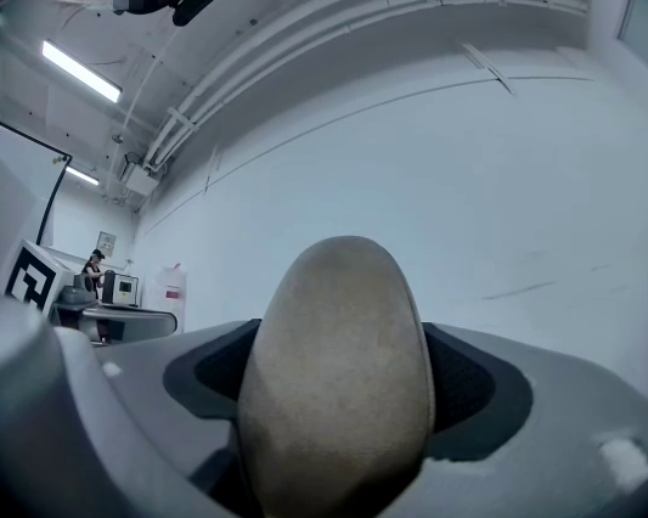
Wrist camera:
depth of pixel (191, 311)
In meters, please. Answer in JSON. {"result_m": 1.295}
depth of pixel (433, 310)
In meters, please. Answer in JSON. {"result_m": 0.551}
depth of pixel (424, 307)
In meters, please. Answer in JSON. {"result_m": 0.567}
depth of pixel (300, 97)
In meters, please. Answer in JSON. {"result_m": 1.170}
